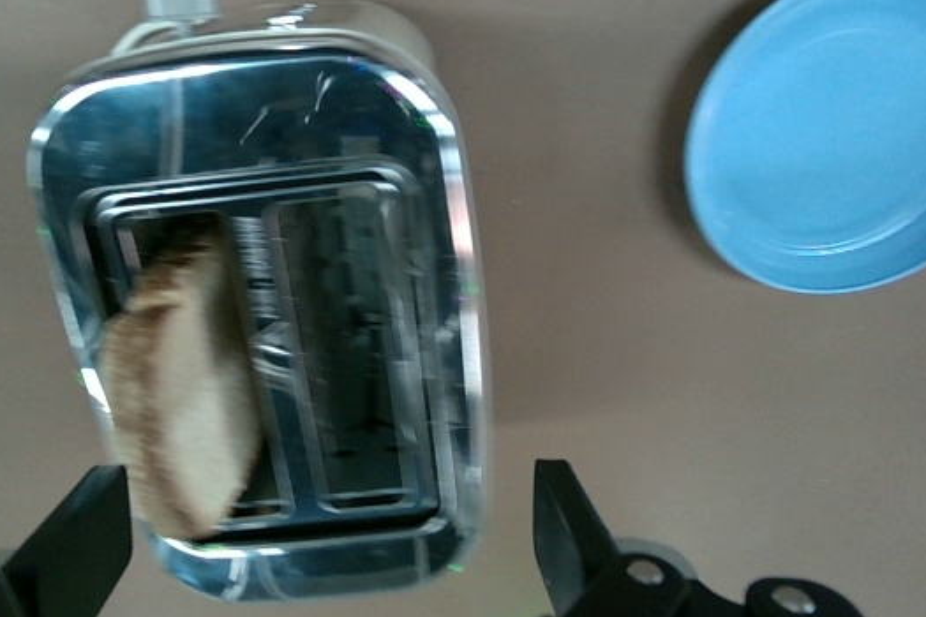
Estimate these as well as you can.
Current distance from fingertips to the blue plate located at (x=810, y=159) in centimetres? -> 37.6 cm
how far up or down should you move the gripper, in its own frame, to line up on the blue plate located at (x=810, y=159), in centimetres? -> 7.6 cm up
